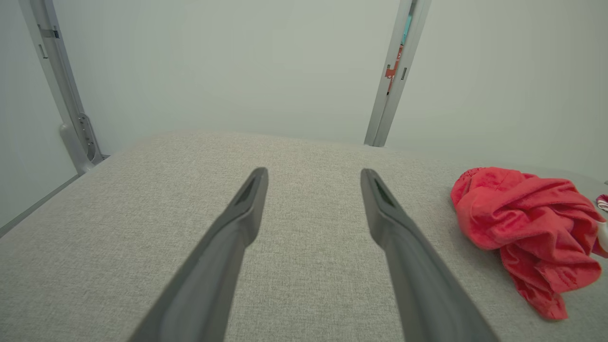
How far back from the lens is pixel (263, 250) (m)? 0.228m
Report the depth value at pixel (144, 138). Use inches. 17.4in
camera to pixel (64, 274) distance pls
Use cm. 18.8cm
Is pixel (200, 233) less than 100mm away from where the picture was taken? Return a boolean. False
